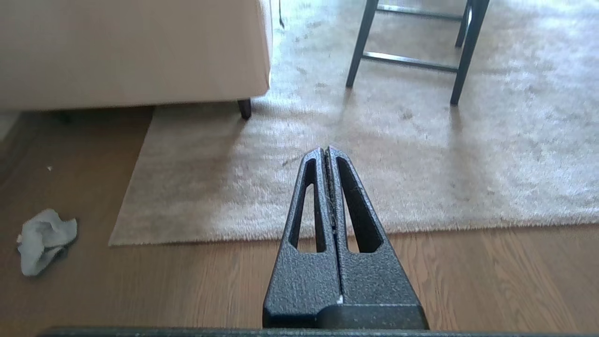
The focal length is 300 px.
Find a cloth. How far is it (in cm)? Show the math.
Location: (45, 240)
Edge pixels: (25, 222), (56, 254)
Apparent size = sqrt((56 - 25)**2 + (254 - 222)**2) = 45 px
Physical size ~ 10.7 cm
Depth = focal length * physical size / apparent size = 300 * 10.7 / 45 = 71.3 cm
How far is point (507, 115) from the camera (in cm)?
100.5
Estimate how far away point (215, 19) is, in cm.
69.8
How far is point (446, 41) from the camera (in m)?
1.256
